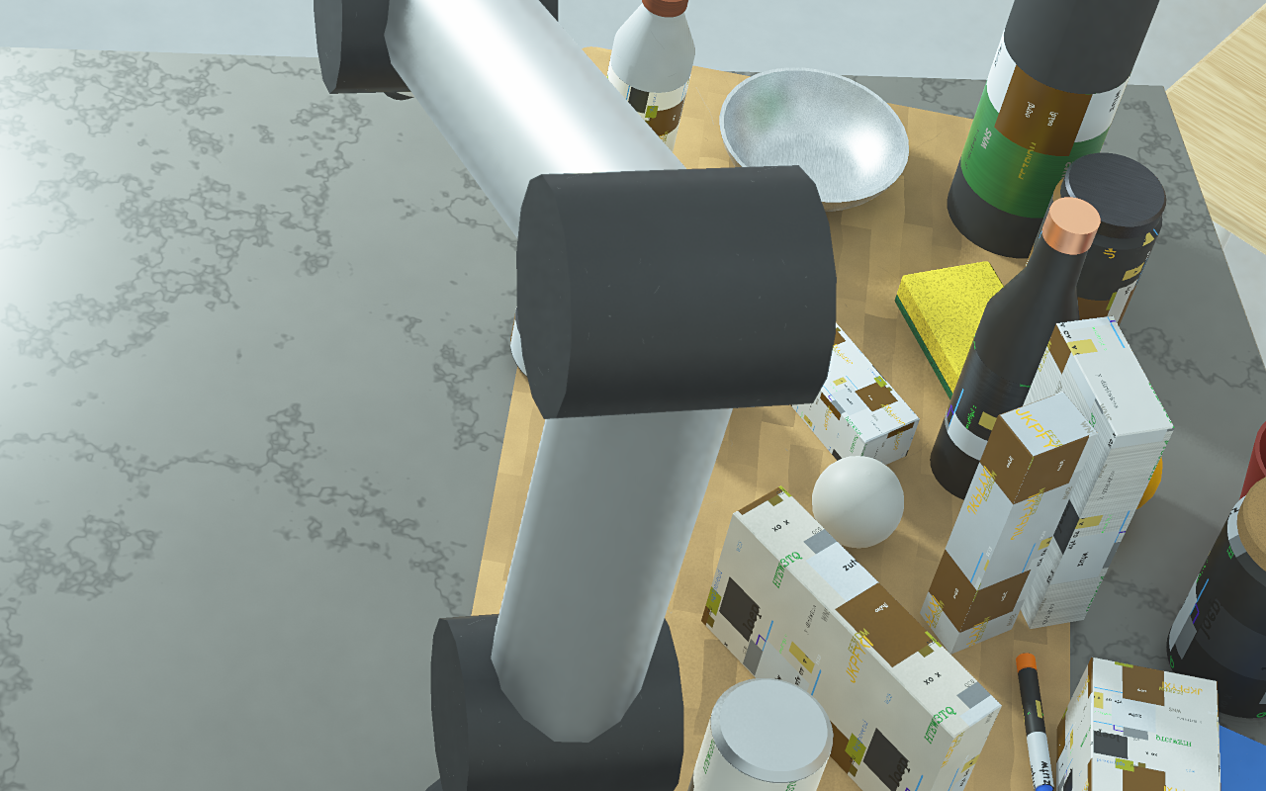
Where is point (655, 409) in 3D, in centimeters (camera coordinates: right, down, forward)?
(0.9, 0.6, 107.4)

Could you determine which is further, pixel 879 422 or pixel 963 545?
pixel 879 422

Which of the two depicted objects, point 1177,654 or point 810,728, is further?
point 1177,654

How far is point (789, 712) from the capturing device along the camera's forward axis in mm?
1432

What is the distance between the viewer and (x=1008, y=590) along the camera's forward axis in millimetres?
1604

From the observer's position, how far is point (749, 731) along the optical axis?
4.658ft

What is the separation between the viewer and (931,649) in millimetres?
1496

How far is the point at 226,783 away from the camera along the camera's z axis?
4.901ft

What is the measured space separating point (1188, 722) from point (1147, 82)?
6.465ft

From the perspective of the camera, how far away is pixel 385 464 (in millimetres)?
1660

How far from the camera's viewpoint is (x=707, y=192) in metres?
1.06

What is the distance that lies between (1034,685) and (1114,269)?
29.6cm

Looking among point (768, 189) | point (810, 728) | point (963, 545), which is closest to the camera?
point (768, 189)

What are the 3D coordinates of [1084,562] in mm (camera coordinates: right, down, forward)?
(269, 99, 1609)

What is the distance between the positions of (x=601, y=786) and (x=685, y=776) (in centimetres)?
23.0

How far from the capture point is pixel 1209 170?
8.498 ft

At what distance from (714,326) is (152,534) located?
64.4 cm

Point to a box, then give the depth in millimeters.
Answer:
[847, 651], 1505 millimeters
